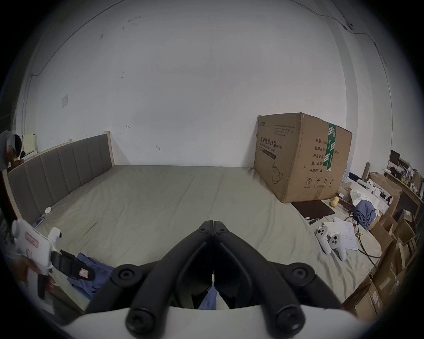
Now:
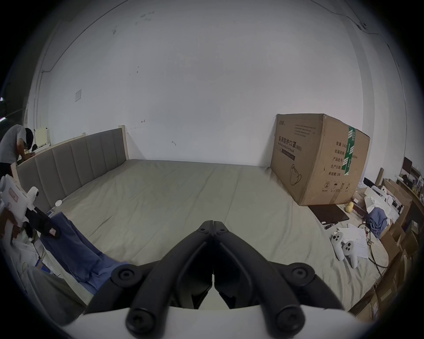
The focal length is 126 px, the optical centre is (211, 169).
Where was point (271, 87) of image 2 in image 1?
[252, 89]
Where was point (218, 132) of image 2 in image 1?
[201, 136]
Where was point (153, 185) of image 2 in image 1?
[138, 189]
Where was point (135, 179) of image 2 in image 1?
[121, 184]
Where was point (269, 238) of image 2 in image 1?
[251, 236]
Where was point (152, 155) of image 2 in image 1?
[137, 161]
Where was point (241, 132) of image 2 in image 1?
[223, 135]
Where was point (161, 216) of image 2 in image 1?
[145, 219]
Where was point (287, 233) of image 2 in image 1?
[269, 230]
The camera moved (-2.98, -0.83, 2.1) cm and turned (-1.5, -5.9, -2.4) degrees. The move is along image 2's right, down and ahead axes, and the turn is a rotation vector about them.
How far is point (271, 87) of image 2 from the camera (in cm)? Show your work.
In image 1: (252, 89)
Lens distortion: too large to triangulate
Depth by eye ≈ 85.4 cm
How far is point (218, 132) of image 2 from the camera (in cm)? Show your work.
In image 1: (201, 136)
Lens distortion: small
Without the rotation = (201, 136) rotated by (1.5, 5.9, 2.4) degrees = (215, 132)
Shift in x = 215 − 218 = -3 px, too small to triangulate
Depth by eye ≈ 106.7 cm
